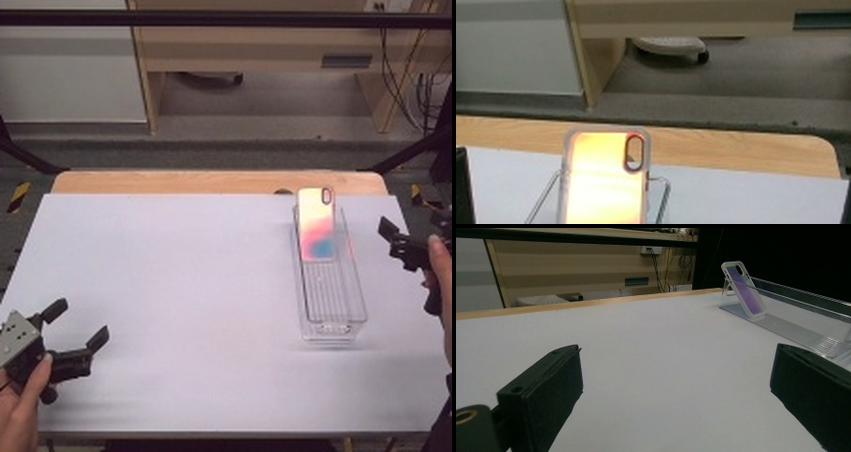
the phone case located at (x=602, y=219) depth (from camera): 30.7 cm
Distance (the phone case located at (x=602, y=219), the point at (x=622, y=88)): 156.9 cm
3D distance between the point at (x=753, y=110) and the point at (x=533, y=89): 94.0 cm
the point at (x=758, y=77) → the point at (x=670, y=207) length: 154.3 cm
